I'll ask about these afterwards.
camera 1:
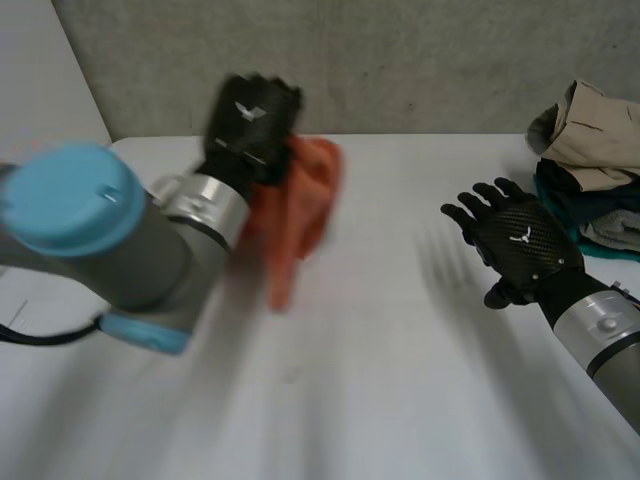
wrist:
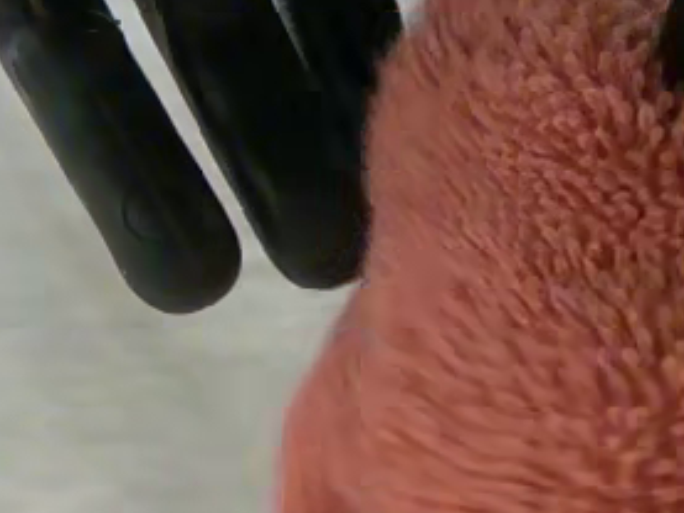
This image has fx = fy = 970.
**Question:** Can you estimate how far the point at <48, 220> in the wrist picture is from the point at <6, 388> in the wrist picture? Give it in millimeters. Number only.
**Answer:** 108

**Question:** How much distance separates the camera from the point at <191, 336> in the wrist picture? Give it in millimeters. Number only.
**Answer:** 625

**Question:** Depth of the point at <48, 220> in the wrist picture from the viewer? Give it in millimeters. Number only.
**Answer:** 626

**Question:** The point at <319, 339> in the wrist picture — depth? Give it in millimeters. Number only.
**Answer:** 643

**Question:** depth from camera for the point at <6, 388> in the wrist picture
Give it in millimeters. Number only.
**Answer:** 590

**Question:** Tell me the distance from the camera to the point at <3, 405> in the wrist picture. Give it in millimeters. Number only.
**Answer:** 586

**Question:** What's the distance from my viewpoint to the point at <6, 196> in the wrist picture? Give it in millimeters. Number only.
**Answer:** 625

